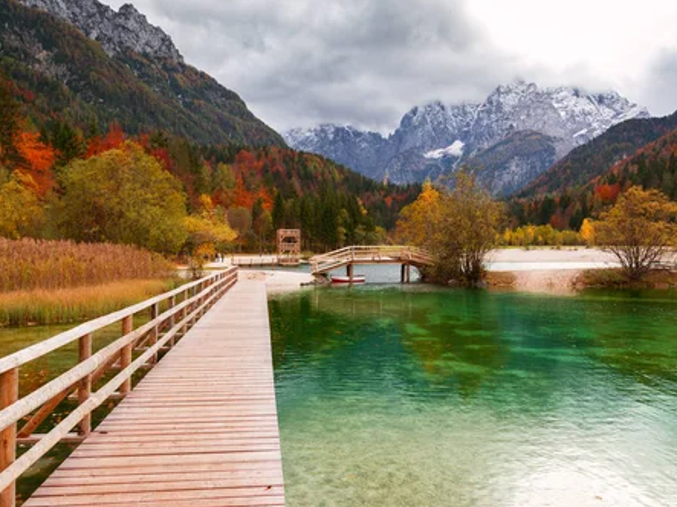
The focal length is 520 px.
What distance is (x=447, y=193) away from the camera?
41578mm

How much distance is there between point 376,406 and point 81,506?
7.36 meters

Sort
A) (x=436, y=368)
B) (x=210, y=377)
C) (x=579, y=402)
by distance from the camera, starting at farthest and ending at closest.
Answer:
(x=436, y=368) > (x=579, y=402) > (x=210, y=377)

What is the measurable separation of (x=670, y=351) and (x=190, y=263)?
1587 inches

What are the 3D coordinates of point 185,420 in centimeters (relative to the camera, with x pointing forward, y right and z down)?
(727, -213, 233)

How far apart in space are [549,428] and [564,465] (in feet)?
5.62

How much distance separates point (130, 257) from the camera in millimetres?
26173

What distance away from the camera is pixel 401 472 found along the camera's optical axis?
796 centimetres

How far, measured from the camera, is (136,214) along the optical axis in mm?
36794

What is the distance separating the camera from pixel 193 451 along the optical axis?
611 centimetres

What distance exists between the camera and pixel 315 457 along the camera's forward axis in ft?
28.0

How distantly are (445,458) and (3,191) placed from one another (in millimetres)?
38426

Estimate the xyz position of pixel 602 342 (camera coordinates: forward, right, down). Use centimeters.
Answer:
(1882, 944, 318)

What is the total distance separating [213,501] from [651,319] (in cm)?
2511

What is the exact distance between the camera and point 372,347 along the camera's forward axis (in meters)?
17.6

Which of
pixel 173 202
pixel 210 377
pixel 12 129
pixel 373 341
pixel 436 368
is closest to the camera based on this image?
pixel 210 377

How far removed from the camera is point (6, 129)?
206ft

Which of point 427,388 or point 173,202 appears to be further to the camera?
point 173,202

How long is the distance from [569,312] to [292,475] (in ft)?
75.1

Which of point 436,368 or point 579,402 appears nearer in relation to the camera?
point 579,402

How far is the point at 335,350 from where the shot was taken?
56.2ft

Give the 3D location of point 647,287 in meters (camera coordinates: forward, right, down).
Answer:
(40.55, 23.79, 2.62)

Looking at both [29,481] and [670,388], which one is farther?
[670,388]
